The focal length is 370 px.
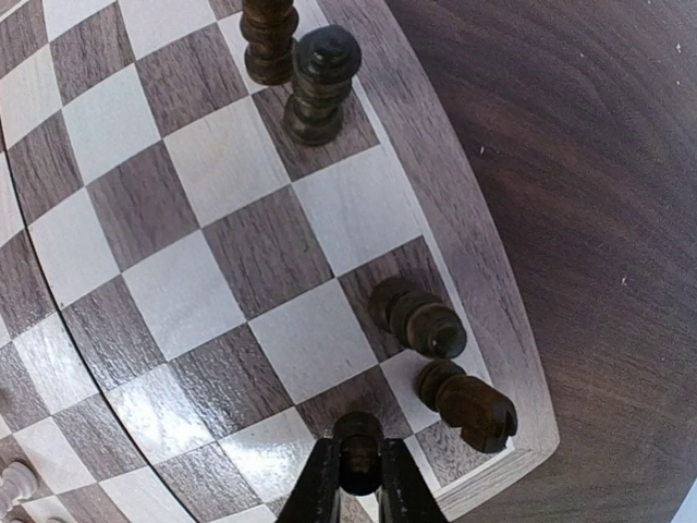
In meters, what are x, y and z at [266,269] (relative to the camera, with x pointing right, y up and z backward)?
(-0.025, -0.003, -0.105)

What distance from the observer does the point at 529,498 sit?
0.159m

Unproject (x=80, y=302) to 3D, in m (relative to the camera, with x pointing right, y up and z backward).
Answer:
(-0.087, -0.014, -0.095)

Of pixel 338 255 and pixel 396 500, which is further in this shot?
pixel 338 255

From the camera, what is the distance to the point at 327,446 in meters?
0.086

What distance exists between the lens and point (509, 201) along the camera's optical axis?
144 mm

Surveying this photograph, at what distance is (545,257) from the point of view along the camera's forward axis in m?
0.149

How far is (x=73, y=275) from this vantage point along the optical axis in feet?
0.309

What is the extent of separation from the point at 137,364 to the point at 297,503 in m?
0.070

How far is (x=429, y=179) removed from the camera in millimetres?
112

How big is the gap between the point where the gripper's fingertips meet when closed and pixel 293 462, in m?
0.031

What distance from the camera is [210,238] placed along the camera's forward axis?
10.2 cm

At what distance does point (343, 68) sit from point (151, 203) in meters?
0.071

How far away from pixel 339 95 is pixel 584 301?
0.495 ft

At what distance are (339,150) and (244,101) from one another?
33 mm

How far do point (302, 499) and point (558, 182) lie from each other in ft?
0.516

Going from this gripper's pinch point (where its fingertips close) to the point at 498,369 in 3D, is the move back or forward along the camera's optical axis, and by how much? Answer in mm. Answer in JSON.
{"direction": "forward", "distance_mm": 29}

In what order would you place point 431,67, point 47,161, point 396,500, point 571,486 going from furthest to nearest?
point 571,486, point 431,67, point 47,161, point 396,500

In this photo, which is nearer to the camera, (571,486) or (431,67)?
(431,67)

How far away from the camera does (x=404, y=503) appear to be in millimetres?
62

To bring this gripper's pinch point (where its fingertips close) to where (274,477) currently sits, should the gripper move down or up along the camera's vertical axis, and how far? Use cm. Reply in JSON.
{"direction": "down", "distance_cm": 2.0}

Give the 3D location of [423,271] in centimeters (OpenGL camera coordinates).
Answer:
(2.1, -0.4, -11.4)

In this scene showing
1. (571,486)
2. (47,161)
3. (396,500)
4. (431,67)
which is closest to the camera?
(396,500)

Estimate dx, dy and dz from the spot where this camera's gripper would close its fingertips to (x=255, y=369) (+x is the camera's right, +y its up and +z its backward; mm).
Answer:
(-32, 21, -14)

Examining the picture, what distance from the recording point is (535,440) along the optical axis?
5.01 inches

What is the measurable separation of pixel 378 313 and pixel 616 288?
0.140 m

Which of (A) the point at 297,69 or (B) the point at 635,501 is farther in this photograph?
(B) the point at 635,501
